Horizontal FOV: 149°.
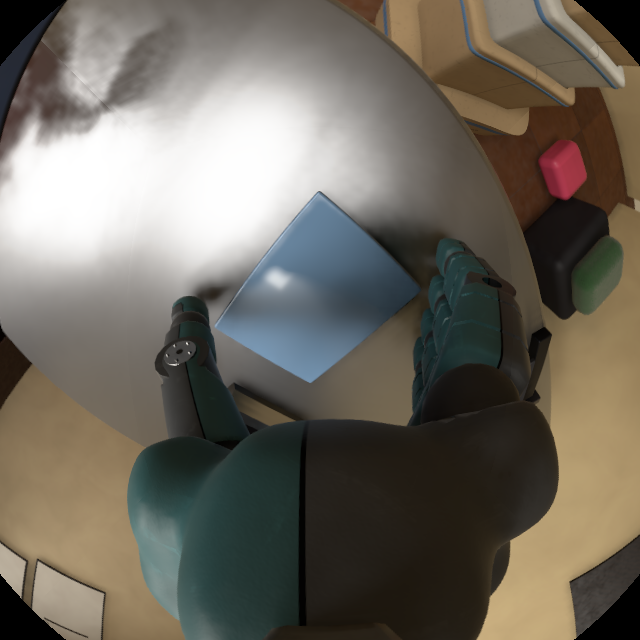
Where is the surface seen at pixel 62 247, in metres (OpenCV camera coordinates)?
(-0.266, -0.075, 0.146)

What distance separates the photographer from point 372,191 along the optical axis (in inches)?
5.82

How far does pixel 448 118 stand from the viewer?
11.3 cm

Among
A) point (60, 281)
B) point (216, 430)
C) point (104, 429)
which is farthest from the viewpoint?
point (104, 429)

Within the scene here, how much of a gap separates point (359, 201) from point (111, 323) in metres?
0.272

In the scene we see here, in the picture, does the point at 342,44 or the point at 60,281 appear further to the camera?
the point at 60,281

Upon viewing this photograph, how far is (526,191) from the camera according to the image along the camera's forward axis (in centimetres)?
71.7

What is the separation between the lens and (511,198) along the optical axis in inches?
29.40

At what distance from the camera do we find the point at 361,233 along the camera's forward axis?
0.158m

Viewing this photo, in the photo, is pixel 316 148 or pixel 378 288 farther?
pixel 378 288

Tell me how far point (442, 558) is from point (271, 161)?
0.594 feet

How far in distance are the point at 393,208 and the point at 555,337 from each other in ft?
4.387

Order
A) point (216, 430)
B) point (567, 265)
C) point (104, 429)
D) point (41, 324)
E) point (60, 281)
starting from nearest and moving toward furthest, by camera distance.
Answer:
point (216, 430), point (60, 281), point (41, 324), point (567, 265), point (104, 429)

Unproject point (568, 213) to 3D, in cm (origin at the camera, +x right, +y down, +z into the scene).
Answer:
(109.0, -46.7, 60.7)

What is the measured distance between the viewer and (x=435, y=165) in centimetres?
13.5

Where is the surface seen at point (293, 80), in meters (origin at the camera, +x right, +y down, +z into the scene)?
(-0.017, -0.150, 0.102)

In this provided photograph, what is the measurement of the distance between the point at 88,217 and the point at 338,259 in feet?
0.745

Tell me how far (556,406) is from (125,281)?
139.0 centimetres

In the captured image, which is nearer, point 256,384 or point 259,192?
point 259,192

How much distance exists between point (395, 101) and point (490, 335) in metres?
0.156

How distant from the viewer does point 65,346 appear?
0.724ft

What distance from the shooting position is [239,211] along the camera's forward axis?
0.153 m

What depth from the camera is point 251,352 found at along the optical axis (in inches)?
8.88
